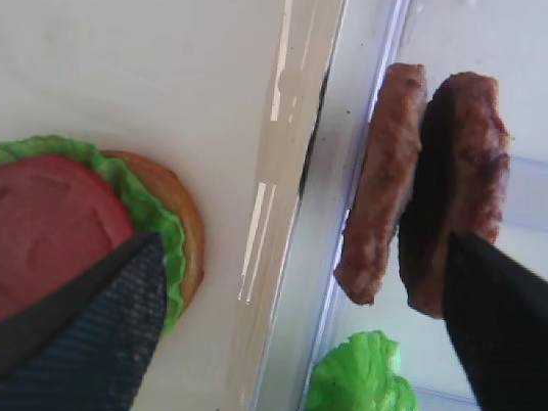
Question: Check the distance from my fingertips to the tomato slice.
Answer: 0.147 metres

